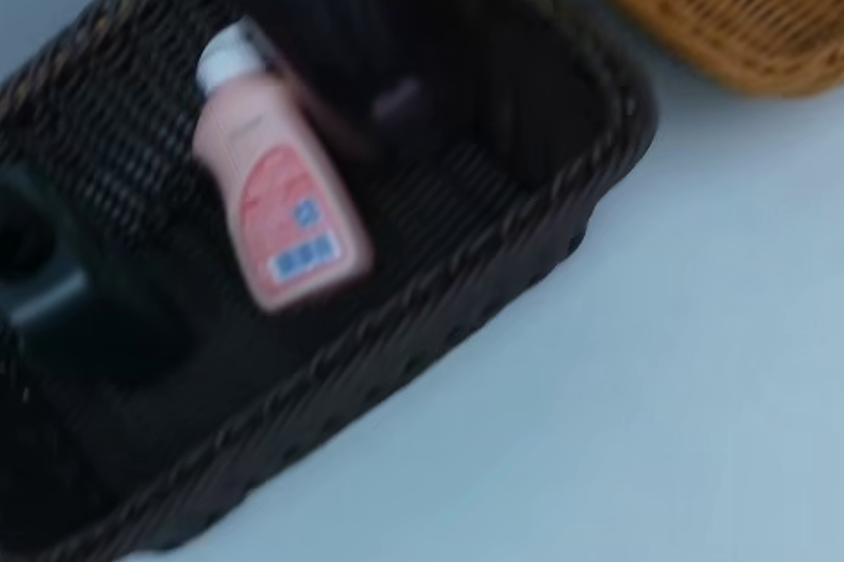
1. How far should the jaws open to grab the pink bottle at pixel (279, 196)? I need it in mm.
47 mm.
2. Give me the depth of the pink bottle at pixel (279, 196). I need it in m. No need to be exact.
0.44 m.
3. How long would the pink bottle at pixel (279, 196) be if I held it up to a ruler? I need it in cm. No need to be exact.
11 cm.
